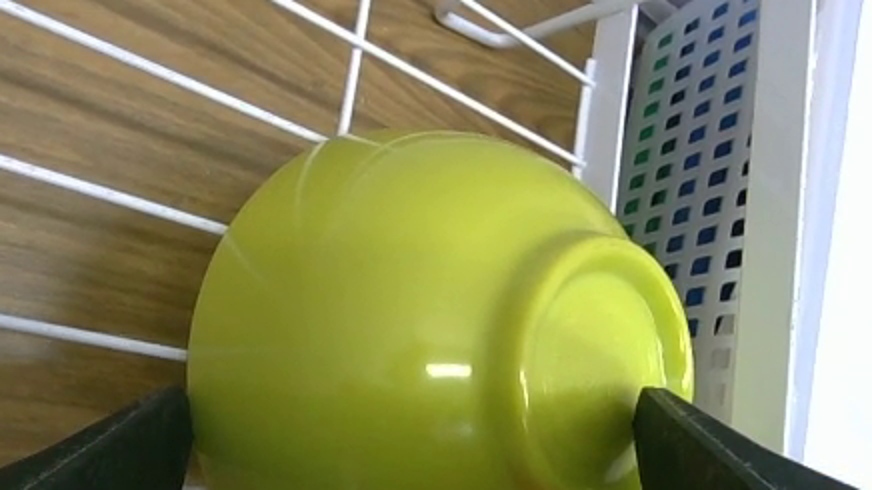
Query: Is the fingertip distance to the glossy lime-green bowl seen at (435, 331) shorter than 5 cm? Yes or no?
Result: yes
